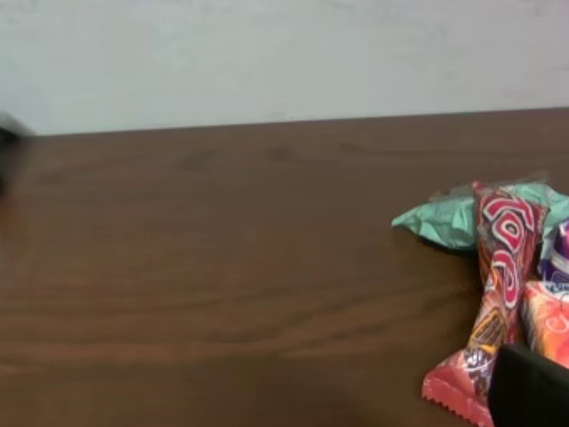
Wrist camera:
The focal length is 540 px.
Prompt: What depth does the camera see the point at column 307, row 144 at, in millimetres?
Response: 564 mm

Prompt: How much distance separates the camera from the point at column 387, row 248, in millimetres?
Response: 420 mm

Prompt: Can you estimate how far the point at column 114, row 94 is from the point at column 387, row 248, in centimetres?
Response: 32.0 cm

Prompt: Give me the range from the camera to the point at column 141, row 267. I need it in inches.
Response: 15.1 in

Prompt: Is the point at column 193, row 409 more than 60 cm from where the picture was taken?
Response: No

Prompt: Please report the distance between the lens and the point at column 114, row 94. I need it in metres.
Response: 0.548 m

